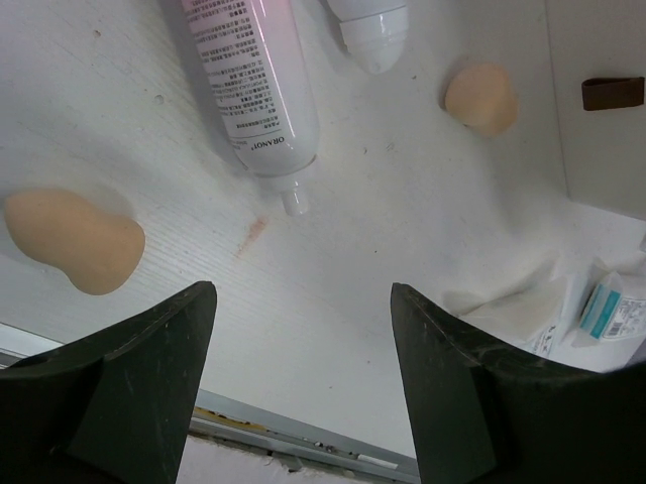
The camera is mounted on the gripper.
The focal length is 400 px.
Q1. To tow the loose sponge over to the white-and-pink tube, which way should the robot drag it, right or left?
A1. right

Q2. Trading the positions of the loose sponge and the white-and-pink tube, which of them, the white-and-pink tube or the loose sponge, moves to the left?
A2. the white-and-pink tube

